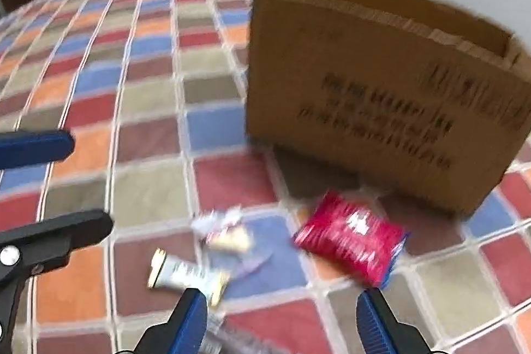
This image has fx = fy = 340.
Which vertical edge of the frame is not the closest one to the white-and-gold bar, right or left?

Right.

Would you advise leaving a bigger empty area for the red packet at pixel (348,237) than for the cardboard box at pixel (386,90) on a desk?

No.

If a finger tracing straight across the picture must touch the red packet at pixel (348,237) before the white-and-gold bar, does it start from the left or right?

Right.

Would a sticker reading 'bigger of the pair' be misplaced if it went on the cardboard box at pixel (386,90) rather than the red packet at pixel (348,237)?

No.

